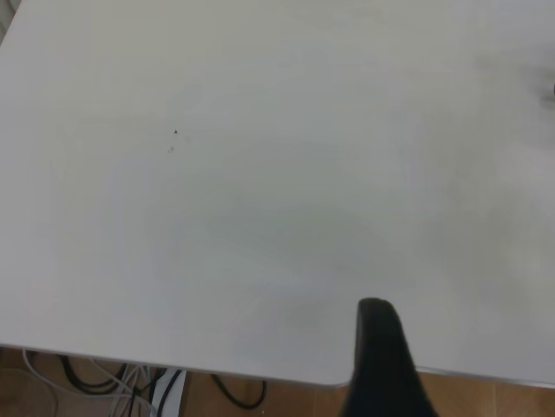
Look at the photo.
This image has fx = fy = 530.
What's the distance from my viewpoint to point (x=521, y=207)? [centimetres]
53 cm.
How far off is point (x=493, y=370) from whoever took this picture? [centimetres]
46 cm.
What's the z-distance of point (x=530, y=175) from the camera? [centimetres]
54 cm.
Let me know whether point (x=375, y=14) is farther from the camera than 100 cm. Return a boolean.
False
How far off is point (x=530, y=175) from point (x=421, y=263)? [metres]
0.15 m.
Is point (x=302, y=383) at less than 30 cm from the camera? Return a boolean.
False
